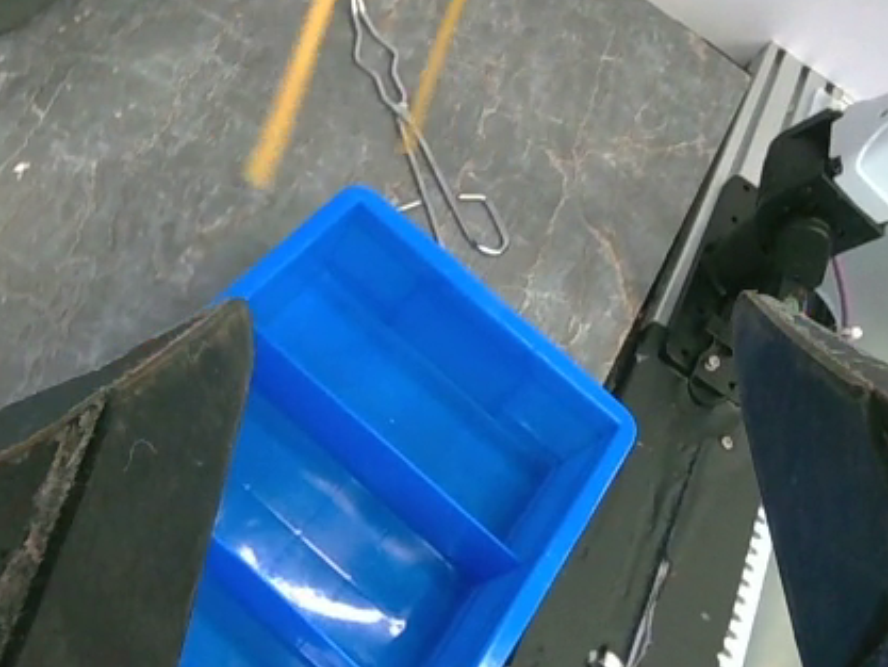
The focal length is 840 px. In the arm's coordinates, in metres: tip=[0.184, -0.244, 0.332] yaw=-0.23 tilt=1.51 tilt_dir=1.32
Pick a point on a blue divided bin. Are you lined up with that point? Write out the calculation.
Blue divided bin: pixel (484, 493)
Spot straight below the gripper: (266, 604)
Gap right in the picture: about 0.114 m
Gap up in the picture: about 0.074 m
Picture right, in the arm's axes = (cos(yaw), sin(yaw)) = (cos(-0.23), sin(-0.23)) = (0.974, -0.228)
Picture up, in the arm's axes = (-sin(yaw), cos(yaw)) = (0.228, 0.974)
Move = gap right * picture right + gap up * picture up = 0.114 * (0.974, -0.228) + 0.074 * (0.228, 0.974) = (0.128, 0.046) m
New position = tip + move = (0.184, -0.244) + (0.128, 0.046) = (0.312, -0.198) m
Distance to move = sqrt(0.128^2 + 0.046^2) = 0.136 m
Lined up (within 0.02 m)? 0.136 >= 0.02, so no
